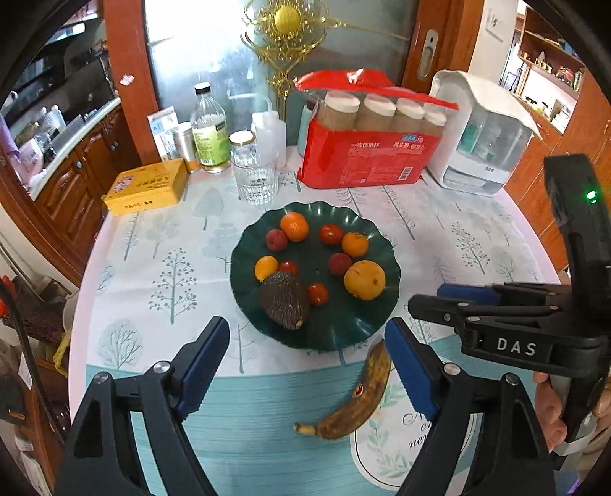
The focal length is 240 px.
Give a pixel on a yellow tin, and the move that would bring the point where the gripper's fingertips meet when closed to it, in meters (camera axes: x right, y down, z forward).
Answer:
(147, 187), offset (-0.309, -0.175, 0.243)

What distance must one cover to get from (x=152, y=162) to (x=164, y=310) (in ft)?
1.385

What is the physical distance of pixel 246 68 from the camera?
1.262 feet

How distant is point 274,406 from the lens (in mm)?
240

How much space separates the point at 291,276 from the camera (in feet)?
0.899

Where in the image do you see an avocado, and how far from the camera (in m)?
[285,300], 0.260 m

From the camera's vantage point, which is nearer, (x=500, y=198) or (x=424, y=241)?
(x=424, y=241)

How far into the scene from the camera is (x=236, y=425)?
0.221 metres

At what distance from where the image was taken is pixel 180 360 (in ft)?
0.252

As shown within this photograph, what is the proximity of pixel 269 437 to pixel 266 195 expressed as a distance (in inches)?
15.04

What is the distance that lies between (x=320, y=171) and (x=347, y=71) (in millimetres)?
192

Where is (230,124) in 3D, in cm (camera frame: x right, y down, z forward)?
(-17.8, -32.5, 48.1)

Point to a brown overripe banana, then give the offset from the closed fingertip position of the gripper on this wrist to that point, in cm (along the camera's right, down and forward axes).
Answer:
(353, 401), offset (5.6, 12.6, 9.4)

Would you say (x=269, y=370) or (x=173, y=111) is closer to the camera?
(x=269, y=370)

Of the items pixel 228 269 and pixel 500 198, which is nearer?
pixel 228 269

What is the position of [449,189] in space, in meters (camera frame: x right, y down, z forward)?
(0.371, -0.176, 0.497)

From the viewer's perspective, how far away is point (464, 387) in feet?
0.191

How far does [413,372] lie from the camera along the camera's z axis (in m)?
0.081

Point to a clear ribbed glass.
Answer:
(255, 177)

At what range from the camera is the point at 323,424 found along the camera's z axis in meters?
0.215

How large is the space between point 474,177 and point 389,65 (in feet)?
1.157

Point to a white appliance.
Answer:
(481, 134)

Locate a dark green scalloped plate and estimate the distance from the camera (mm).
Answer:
[336, 328], 292 mm
